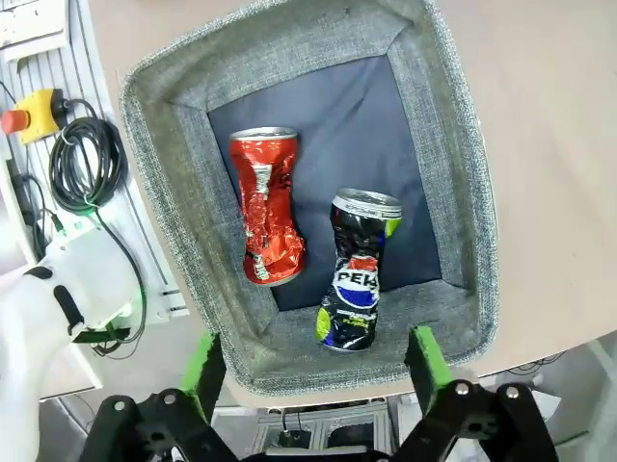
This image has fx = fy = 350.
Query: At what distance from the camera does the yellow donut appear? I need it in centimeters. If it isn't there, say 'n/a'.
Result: n/a
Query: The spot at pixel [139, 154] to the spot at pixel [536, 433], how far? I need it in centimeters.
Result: The distance from the spot at pixel [139, 154] to the spot at pixel [536, 433] is 26.5 cm.
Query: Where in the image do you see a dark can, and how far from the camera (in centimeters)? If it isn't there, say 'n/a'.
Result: [357, 269], 27.2 cm
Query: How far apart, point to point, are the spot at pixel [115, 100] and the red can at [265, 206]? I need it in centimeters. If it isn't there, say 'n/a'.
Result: The actual distance between the spot at pixel [115, 100] and the red can at [265, 206] is close to 20.1 cm.
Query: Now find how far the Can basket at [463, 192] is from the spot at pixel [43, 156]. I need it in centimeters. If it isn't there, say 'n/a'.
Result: A straight line from the spot at pixel [43, 156] to the Can basket at [463, 192] would be 63.0 cm long.
